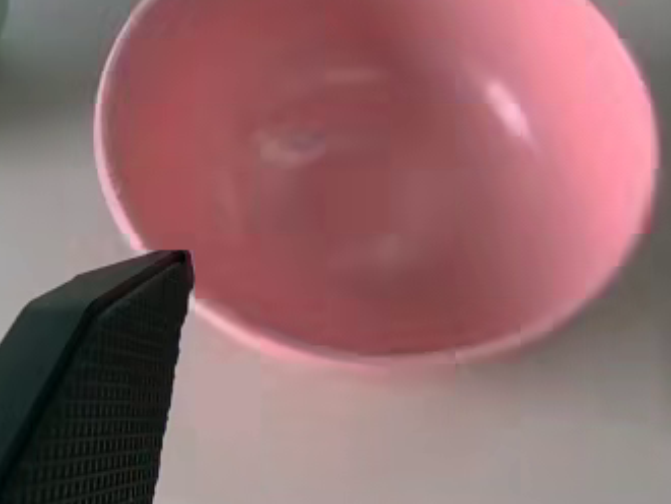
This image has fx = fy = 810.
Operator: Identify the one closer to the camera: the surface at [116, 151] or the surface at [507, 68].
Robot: The surface at [116, 151] is nearer the lens.
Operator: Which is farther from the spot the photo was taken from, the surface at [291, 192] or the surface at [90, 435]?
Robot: My answer is the surface at [291, 192].
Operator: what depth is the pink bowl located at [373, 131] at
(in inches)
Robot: I'd say 10.0 in.
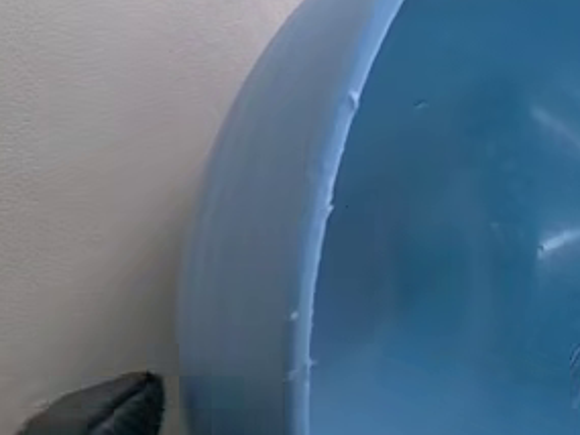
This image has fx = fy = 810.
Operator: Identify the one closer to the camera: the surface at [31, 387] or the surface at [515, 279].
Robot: The surface at [31, 387] is nearer the lens.
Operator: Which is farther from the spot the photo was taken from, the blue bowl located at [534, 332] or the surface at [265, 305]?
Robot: My answer is the blue bowl located at [534, 332].
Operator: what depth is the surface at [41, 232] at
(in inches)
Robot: I'd say 4.8 in.
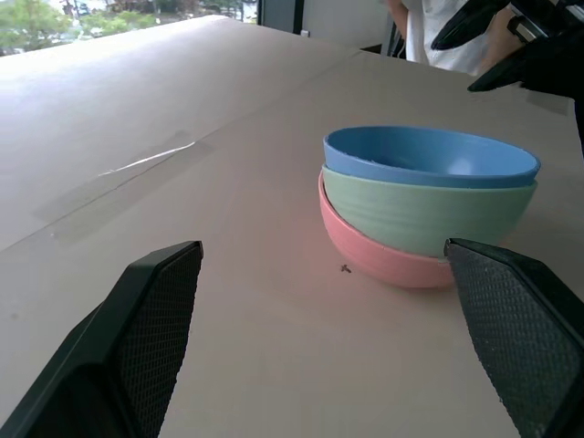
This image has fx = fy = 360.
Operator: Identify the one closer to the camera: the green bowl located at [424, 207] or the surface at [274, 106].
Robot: The green bowl located at [424, 207] is nearer the lens.
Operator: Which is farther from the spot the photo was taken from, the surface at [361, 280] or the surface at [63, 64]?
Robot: My answer is the surface at [63, 64].
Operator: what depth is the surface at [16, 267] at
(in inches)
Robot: I'd say 9.7 in.
